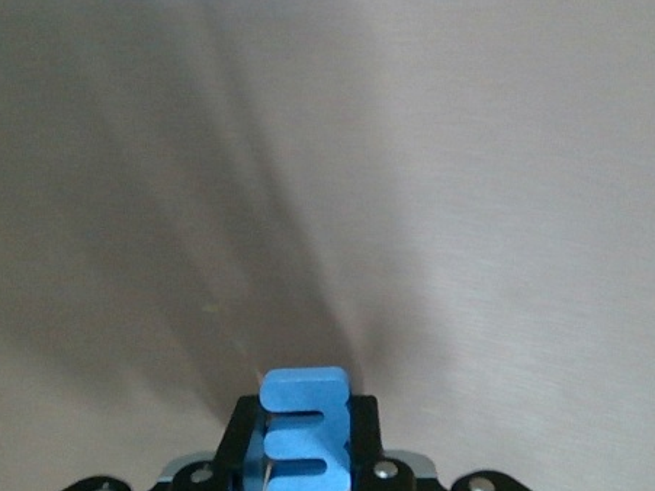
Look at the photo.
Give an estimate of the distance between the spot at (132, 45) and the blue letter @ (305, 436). 115mm.
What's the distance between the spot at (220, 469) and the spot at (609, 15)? 154mm.
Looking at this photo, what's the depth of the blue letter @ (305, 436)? 149mm.
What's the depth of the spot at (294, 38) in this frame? 152mm.
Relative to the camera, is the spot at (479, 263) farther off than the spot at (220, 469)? Yep.
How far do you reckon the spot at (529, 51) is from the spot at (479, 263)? 61mm.
